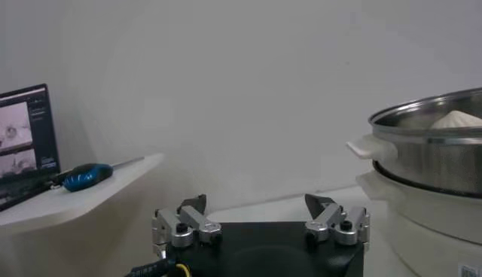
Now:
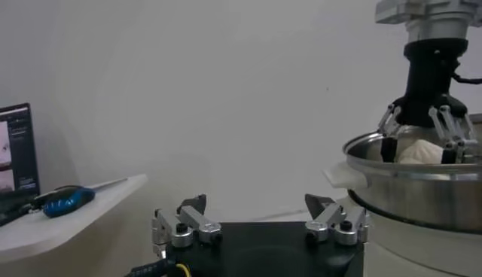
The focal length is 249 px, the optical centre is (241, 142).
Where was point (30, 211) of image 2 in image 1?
[52, 187]
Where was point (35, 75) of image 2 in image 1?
[51, 56]
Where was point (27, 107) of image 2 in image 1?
[45, 88]
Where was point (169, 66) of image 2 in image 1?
[183, 43]
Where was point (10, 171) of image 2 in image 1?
[32, 150]
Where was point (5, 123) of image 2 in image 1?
[24, 103]
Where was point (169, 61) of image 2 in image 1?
[183, 37]
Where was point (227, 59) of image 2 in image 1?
[242, 34]
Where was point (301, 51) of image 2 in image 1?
[321, 23]
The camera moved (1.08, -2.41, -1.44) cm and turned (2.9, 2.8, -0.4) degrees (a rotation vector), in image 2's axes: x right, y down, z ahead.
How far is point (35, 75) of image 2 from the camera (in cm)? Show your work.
Match in image 1: (51, 56)
Lens distortion: small
Without the rotation = (51, 56) rotated by (-2.9, -2.8, 0.4) degrees = (35, 65)
Parallax in y = 65 − 75 = -10 px
Pixels from centre = 65 − 142 = -77 px
Depth = (focal length × move down − pixels from centre × move ahead) ÷ parallax = (249 × (-2.41) − (-77) × (-1.44)) ÷ (-10) = (-600.09 − 110.88) ÷ (-10) = -710.97 ÷ (-10) = 71.1 cm
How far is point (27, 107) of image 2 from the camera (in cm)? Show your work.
Match in image 1: (45, 88)
Lens distortion: small
Without the rotation = (45, 88) rotated by (-2.9, -2.8, 0.4) degrees = (27, 98)
Parallax in y = 98 − 107 = -9 px, too small to triangulate
Estimated depth ≈ 67.6 cm
